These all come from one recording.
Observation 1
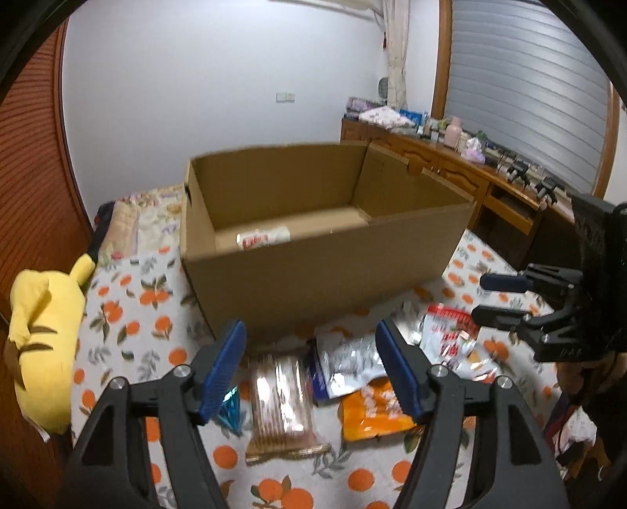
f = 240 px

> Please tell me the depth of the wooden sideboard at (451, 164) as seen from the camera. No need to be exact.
1230 mm.
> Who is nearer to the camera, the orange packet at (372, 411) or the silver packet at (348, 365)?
The orange packet.
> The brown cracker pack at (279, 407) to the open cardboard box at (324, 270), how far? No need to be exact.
113 mm.
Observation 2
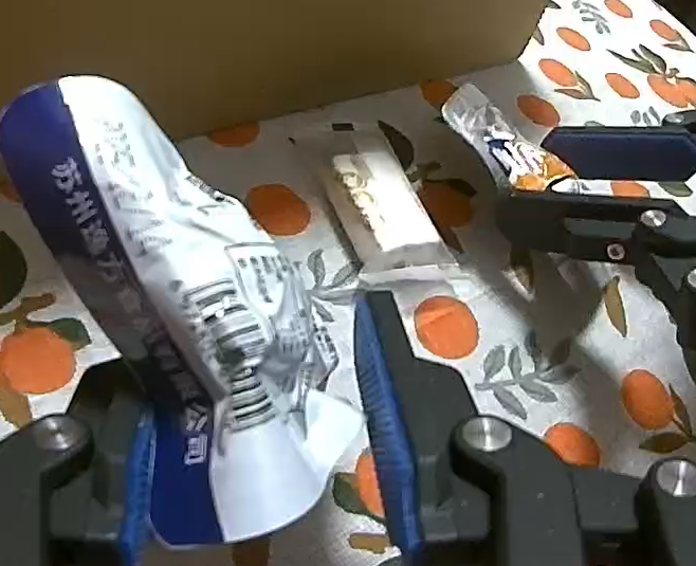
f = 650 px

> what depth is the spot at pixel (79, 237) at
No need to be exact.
83 mm.
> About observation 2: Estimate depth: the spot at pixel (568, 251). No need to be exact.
176 mm.
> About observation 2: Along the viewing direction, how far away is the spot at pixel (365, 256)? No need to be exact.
185 mm.
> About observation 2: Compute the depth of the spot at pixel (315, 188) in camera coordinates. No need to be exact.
206 mm.
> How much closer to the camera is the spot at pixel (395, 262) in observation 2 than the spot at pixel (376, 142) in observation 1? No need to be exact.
1585 mm.
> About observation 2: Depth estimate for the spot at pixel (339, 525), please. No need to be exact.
147 mm.
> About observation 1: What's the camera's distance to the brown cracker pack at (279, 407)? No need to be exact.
157 mm.
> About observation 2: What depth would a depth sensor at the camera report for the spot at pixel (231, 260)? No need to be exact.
99 mm.
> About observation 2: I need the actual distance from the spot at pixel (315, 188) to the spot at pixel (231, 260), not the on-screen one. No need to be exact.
111 mm.
